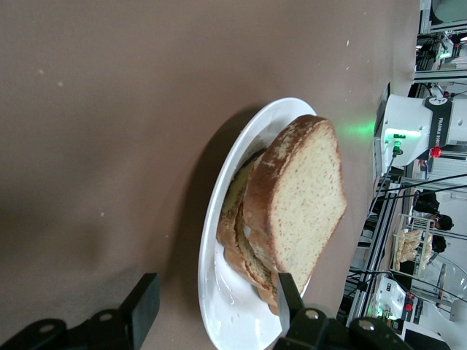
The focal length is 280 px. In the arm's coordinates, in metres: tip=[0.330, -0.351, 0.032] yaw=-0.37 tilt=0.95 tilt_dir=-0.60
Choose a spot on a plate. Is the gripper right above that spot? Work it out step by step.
Plate: pixel (219, 291)
Going straight down, the gripper lands at: (206, 279)
Gap right in the picture ≈ 0.031 m
Gap up in the picture ≈ -0.035 m
Picture right, in the arm's axes = (cos(yaw), sin(yaw)) = (cos(-0.37), sin(-0.37)) = (0.932, -0.362)
Picture up, in the arm's axes = (-sin(yaw), cos(yaw)) = (0.362, 0.932)
Move = gap right × picture right + gap up × picture up = 0.031 × (0.932, -0.362) + (-0.035) × (0.362, 0.932) = (0.016, -0.044) m
Goal = tip + move = (0.330, -0.351) + (0.016, -0.044) = (0.346, -0.395) m
Distance to move = √(0.016² + (-0.044)²) = 0.047 m
Lined up (within 0.02 m)? 0.047 ≥ 0.02, so no
